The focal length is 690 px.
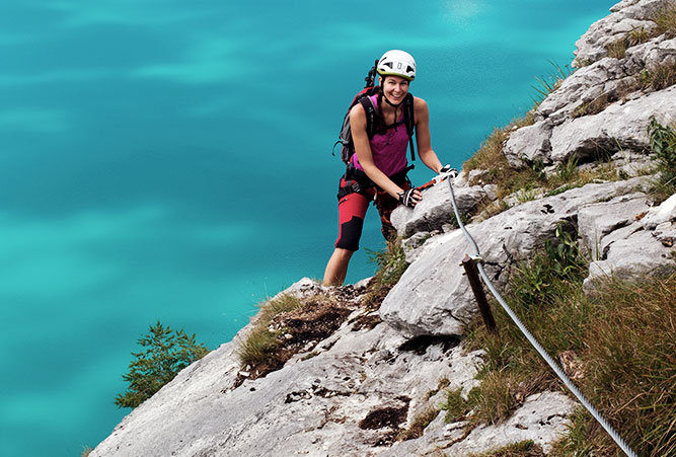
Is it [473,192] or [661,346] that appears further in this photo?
[473,192]

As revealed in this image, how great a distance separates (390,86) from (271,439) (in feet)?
12.3

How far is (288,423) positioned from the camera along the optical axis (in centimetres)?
525

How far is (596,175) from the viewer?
19.2 ft

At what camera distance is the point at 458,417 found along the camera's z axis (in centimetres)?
413

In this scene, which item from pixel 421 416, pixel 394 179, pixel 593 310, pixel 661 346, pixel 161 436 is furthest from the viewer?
pixel 394 179

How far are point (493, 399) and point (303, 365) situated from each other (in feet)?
7.83

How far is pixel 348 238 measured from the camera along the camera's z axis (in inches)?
316

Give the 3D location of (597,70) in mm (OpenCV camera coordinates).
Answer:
(2897, -1766, 7723)

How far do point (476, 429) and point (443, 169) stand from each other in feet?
11.4

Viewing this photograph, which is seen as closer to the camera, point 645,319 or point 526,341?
point 645,319

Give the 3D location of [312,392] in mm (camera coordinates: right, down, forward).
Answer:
(-201, 1300, 5477)

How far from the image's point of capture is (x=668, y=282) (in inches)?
135

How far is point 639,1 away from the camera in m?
9.23

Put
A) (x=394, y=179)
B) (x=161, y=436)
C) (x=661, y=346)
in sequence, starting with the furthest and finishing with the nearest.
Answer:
(x=394, y=179) > (x=161, y=436) > (x=661, y=346)

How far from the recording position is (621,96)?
279 inches

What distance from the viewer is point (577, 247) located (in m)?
4.66

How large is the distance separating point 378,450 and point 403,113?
403cm

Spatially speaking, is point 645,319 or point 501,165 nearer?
point 645,319

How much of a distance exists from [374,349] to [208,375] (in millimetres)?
2478

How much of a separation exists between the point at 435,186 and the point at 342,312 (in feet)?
5.31

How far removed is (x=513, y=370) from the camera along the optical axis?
4090 millimetres

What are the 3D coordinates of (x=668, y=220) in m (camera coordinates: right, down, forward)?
(1.93, -0.05, 4.04)
